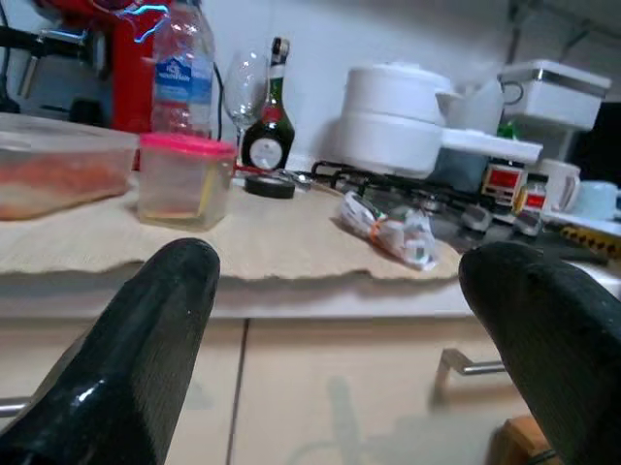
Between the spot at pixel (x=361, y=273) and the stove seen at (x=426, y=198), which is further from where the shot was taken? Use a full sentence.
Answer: Of the stove seen at (x=426, y=198) and the spot at pixel (x=361, y=273), the one sitting further away is the stove seen at (x=426, y=198).
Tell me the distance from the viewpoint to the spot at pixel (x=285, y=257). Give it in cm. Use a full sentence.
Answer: The spot at pixel (x=285, y=257) appears at a camera distance of 28.8 centimetres.
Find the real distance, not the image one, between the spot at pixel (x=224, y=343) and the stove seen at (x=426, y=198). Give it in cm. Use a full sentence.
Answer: The actual distance between the spot at pixel (x=224, y=343) and the stove seen at (x=426, y=198) is close to 37.7 centimetres.
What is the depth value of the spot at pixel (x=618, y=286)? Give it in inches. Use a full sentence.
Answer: The spot at pixel (x=618, y=286) appears at a camera distance of 16.0 inches.
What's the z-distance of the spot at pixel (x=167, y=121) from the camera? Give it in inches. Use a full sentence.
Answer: Looking through the camera, the spot at pixel (x=167, y=121) is about 16.7 inches away.
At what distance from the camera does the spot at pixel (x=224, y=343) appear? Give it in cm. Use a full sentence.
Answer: Relative to the camera, the spot at pixel (x=224, y=343) sits at a depth of 28.9 centimetres.
